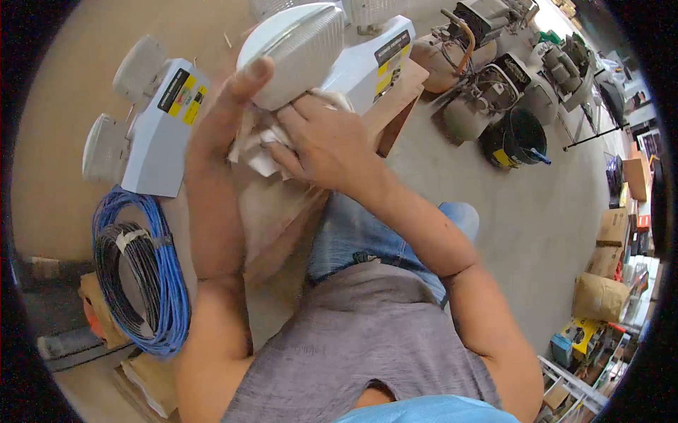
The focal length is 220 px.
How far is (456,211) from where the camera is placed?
22.85 inches

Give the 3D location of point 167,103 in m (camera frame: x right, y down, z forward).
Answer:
(-0.309, -0.194, 0.265)

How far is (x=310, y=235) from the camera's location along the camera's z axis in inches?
20.30

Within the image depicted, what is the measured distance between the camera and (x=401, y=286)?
0.359 m

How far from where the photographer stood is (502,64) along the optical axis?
53.4 cm

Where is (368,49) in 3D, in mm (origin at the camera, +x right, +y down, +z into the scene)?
(41, -215, 228)

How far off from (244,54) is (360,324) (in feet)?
1.103

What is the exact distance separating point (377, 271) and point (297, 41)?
390 millimetres

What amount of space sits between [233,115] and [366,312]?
30.8 cm

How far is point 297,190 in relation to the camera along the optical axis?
384 mm

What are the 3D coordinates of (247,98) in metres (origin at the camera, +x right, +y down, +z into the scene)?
(-0.067, -0.083, 0.134)

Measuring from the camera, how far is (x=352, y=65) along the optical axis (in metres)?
0.232

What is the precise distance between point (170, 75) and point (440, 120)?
1095mm

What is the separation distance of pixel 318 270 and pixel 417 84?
0.471 metres

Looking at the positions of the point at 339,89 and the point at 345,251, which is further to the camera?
the point at 345,251

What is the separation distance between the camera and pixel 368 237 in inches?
19.99

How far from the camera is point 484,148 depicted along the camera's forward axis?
88.2 cm

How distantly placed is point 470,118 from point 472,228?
593 mm

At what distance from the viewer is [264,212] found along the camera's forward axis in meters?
0.378
